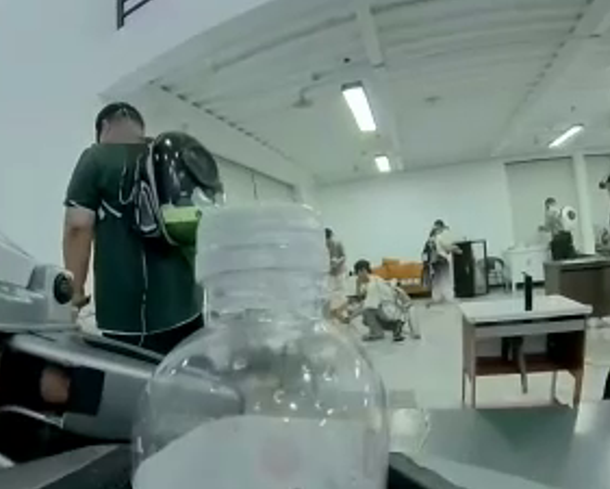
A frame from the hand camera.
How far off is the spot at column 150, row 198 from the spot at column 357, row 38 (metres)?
roughly 2.513 metres
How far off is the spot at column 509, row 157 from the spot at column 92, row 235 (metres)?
roughly 7.515 metres
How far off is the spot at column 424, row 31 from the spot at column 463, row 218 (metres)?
roughly 4.553 metres
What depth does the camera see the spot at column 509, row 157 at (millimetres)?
It's 6411 millimetres away.
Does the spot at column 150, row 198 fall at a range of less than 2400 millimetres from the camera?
yes
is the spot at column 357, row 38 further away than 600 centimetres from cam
no
